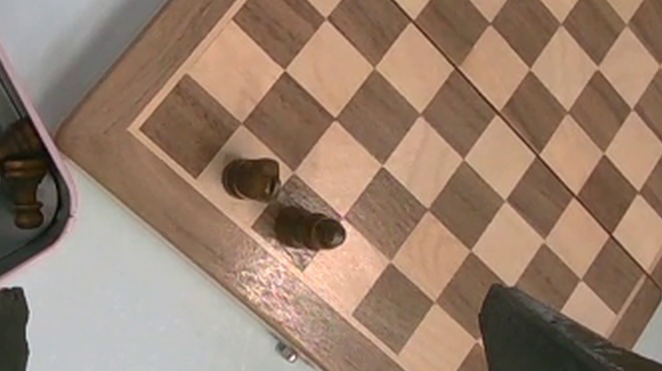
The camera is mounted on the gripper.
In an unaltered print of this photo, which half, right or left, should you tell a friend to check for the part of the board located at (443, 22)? right
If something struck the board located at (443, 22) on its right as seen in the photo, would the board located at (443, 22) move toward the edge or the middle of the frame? the middle
